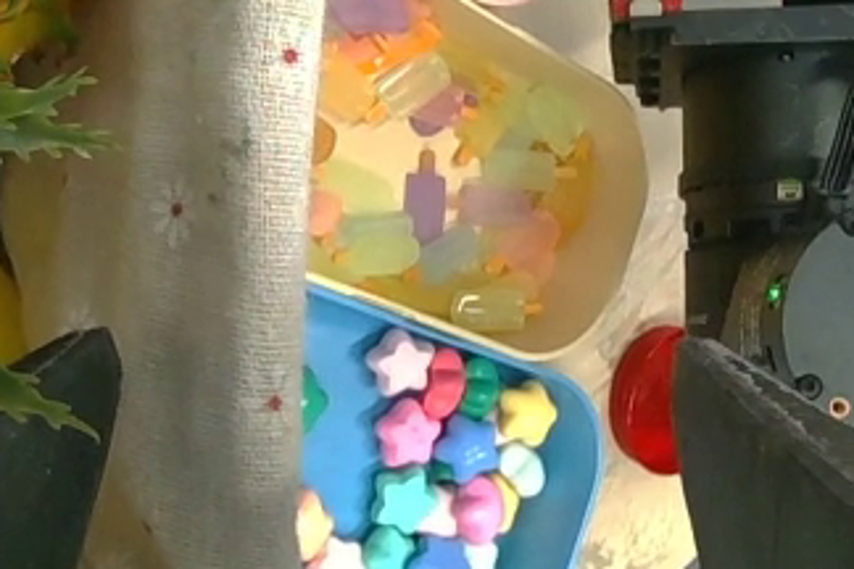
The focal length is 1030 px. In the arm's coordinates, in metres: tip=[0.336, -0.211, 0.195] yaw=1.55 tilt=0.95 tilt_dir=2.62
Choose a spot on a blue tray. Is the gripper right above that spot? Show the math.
Blue tray: pixel (586, 509)
Where the gripper would land: (72, 251)
Gap right in the picture ≈ 0.174 m
Gap up in the picture ≈ -0.102 m
Picture right, in the arm's axes = (cos(yaw), sin(yaw)) = (cos(1.55), sin(1.55)) = (0.021, 1.000)
Picture up, in the arm's axes = (-sin(yaw), cos(yaw)) = (-1.000, 0.021)
Move = gap right × picture right + gap up × picture up = 0.174 × (0.021, 1.000) + (-0.102) × (-1.000, 0.021) = (0.106, 0.172) m
Goal = tip + move = (0.336, -0.211) + (0.106, 0.172) = (0.442, -0.039) m
Length of the move = √(0.106² + 0.172²) = 0.202 m
Lined up (within 0.02 m)? 0.202 ≥ 0.02, so no
